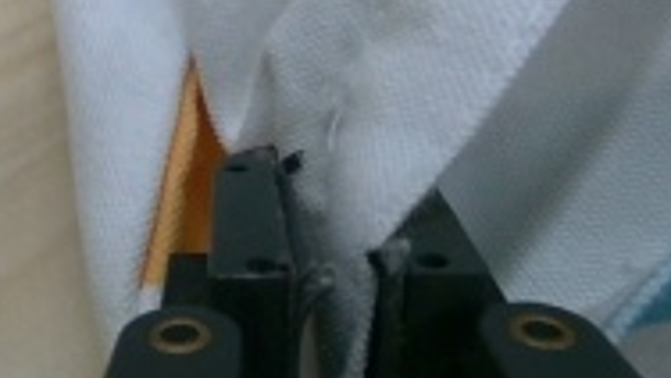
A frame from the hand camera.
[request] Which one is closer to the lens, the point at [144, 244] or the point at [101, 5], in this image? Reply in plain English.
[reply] Out of the point at [144, 244] and the point at [101, 5], closest to the camera is the point at [144, 244].
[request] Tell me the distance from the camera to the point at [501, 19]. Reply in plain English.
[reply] The picture puts the point at [501, 19] at a depth of 8.3 cm.
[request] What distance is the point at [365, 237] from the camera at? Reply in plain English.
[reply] From where the picture was taken, the point at [365, 237] is about 8.9 cm away.
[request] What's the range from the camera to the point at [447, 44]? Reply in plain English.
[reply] The point at [447, 44] appears at a camera distance of 8.6 cm.
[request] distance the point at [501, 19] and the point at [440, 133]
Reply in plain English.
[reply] Going straight from the point at [501, 19] to the point at [440, 133] covers 1.4 cm.
